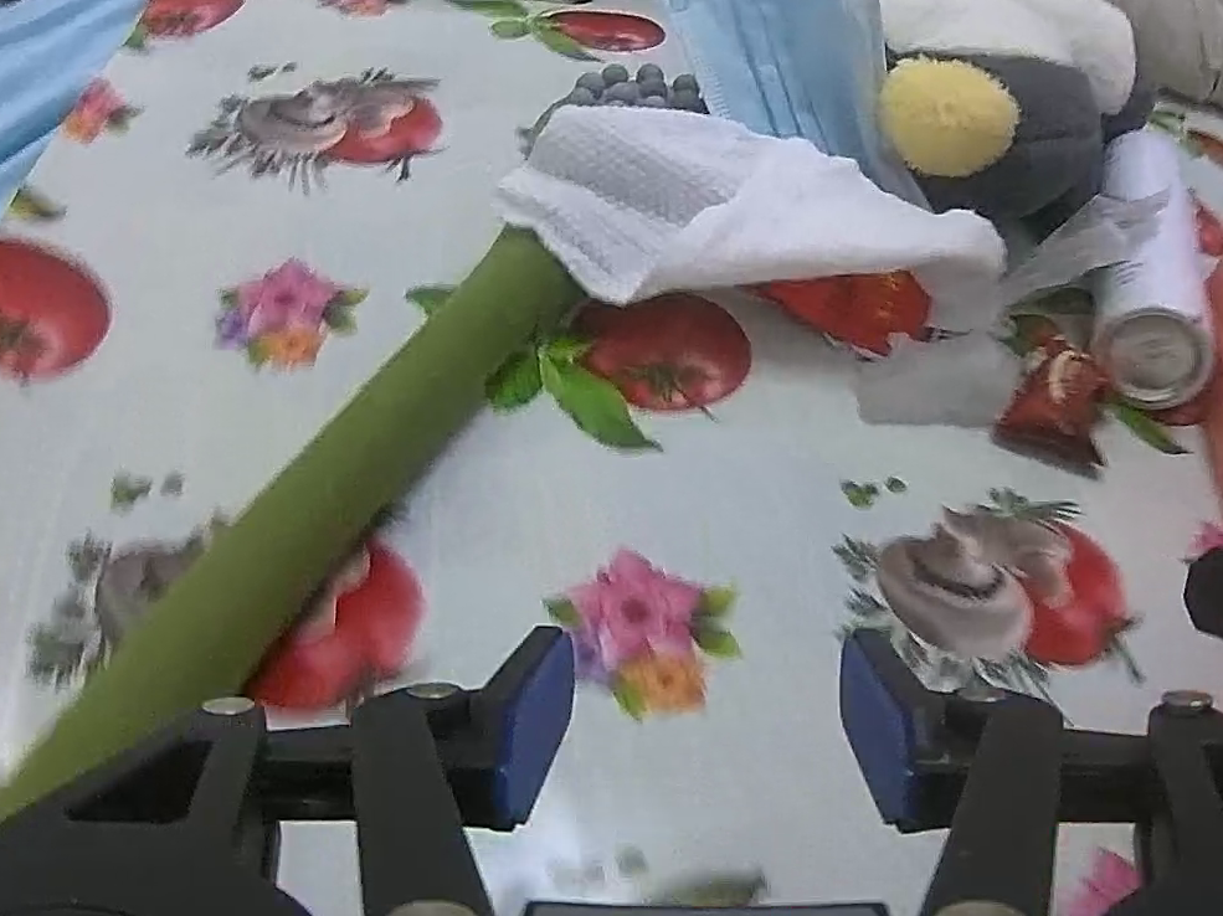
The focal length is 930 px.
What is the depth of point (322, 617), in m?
0.252
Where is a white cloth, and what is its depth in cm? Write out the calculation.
Position in the image: (646, 201)
Edges: (497, 194), (996, 233)
Apparent size = sqrt((996 - 497)^2 + (233 - 194)^2) = 501 px
Actual size ≈ 19.5 cm
Depth = focal length * actual size / apparent size = 930 * 19.5 / 501 = 36.2 cm
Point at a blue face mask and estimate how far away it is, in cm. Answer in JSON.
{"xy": [784, 39], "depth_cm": 37.8}
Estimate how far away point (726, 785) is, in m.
0.248
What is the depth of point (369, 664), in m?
0.246
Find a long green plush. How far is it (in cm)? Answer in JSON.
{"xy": [204, 638], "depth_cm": 21.4}
